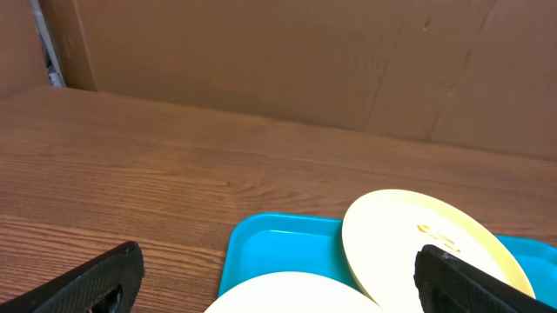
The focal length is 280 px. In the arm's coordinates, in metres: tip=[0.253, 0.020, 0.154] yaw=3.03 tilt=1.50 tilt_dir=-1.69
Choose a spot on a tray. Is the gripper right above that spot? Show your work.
Tray: pixel (281, 243)
Where the gripper would land: below the image
Gap right in the image ~ 0.027 m
Gap up in the image ~ 0.158 m
Image right, in the arm's axes = (cos(yaw), sin(yaw)) = (cos(3.03), sin(3.03)) = (-0.994, 0.111)
Image up, in the arm's axes = (-sin(yaw), cos(yaw)) = (-0.111, -0.994)
Move = gap right * image right + gap up * image up = 0.027 * (-0.994, 0.111) + 0.158 * (-0.111, -0.994) = (-0.044, -0.154) m
New position = tip + move = (0.253, 0.020) + (-0.044, -0.154) = (0.209, -0.134) m
Distance to move = sqrt((-0.044)**2 + (-0.154)**2) = 0.160 m
Lined up (within 0.02 m)? 0.160 >= 0.02, so no
